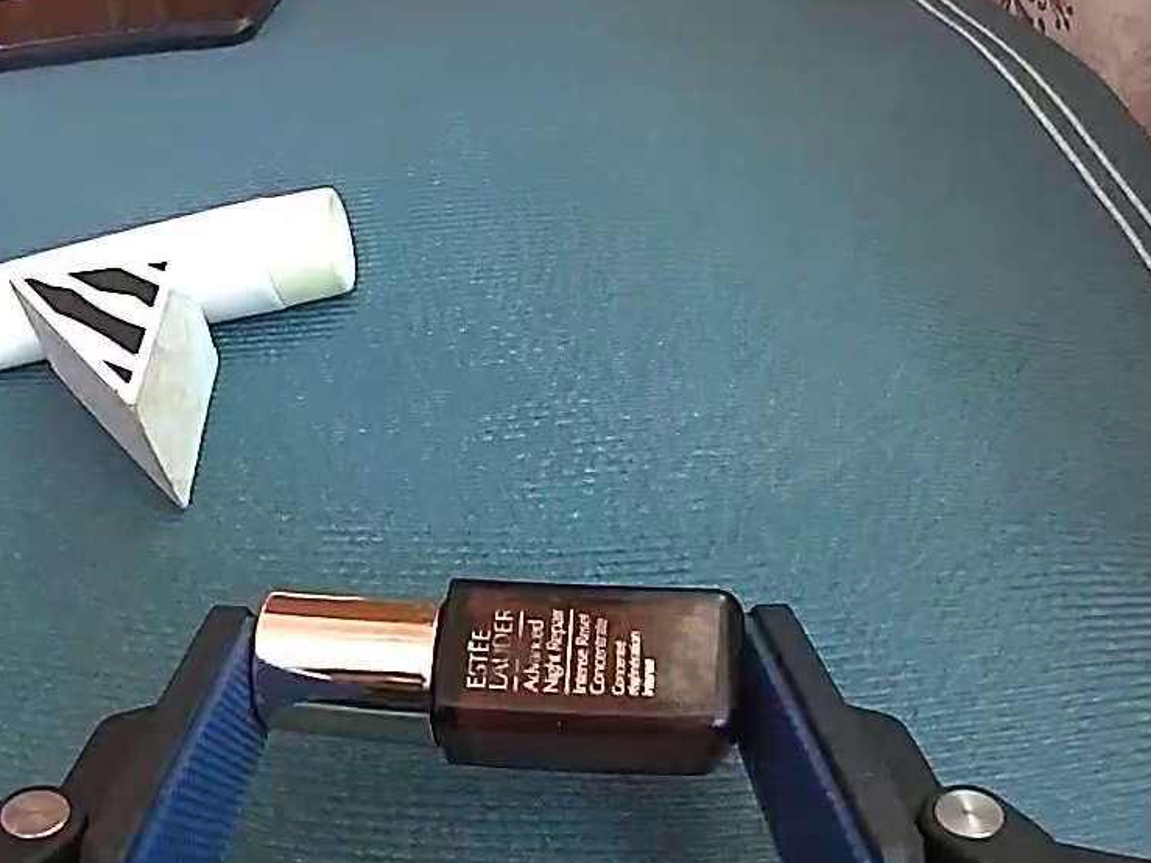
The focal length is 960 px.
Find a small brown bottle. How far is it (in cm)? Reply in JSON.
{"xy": [555, 676], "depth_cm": 10.8}
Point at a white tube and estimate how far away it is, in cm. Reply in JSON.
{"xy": [260, 256], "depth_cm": 19.3}
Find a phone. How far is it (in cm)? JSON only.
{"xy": [209, 2], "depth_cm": 35.1}
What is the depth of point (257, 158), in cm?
26.9
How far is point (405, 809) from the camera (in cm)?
12.9
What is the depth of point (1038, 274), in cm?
20.6
